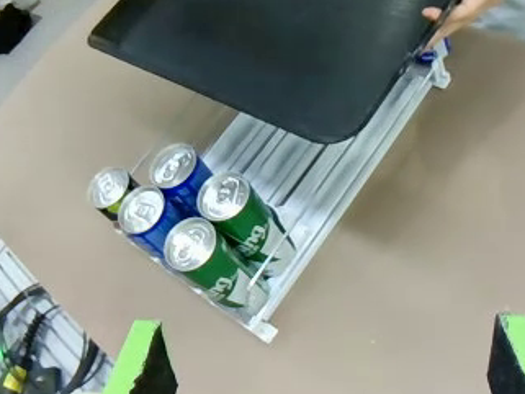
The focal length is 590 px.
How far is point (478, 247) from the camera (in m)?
0.584
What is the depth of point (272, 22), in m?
0.613
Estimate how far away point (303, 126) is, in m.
0.507
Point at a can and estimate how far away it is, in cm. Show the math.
Position in the image: (200, 254)
Opposite edges: (199, 286), (233, 252)
Apparent size = √((233 - 199)² + (286 - 252)²) = 48 px
Actual size ≈ 4.4 cm
Depth = focal length · actual size / apparent size = 590 · 4.4 / 48 = 54.1 cm
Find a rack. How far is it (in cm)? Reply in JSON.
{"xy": [308, 180], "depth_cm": 67.8}
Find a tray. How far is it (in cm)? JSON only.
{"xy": [287, 20], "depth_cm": 60.6}
